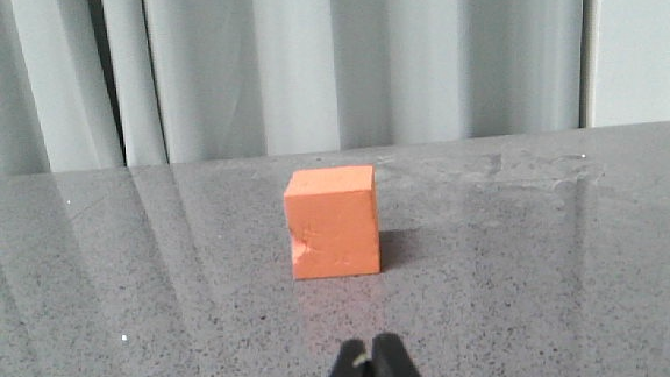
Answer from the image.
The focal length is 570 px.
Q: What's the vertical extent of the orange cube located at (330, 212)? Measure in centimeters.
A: 6.2 centimeters
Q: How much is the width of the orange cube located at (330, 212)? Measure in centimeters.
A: 5.9 centimeters
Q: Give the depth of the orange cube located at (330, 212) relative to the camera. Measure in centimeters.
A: 37.9 centimeters
